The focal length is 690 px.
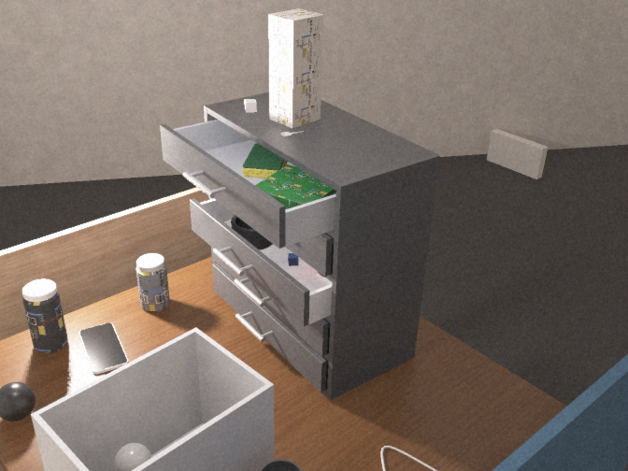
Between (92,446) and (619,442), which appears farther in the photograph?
(619,442)

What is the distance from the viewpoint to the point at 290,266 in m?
1.412

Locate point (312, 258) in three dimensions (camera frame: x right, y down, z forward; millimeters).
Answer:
(-2, 41, 1237)

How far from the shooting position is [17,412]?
125.8 centimetres

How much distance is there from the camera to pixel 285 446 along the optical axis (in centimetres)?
125.4

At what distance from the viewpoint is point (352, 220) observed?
117.4cm

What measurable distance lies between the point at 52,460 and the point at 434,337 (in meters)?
0.846

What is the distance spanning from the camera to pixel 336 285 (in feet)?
4.008

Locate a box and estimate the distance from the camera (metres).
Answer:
(295, 66), 1.284 metres

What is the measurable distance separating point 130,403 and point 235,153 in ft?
1.854

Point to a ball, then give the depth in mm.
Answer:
(14, 401), 1254 mm

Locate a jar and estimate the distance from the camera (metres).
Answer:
(152, 282), 1.549 metres

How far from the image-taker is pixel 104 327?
152.8cm

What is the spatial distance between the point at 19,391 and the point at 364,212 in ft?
2.345

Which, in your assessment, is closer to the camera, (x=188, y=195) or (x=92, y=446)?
(x=92, y=446)

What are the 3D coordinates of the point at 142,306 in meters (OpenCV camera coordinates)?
(-0.398, 0.164, 1.593)

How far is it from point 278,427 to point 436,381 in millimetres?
346

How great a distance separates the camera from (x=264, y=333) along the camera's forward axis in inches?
58.74

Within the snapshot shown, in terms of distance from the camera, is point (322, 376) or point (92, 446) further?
point (322, 376)

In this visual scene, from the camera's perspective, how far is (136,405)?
1.150 metres
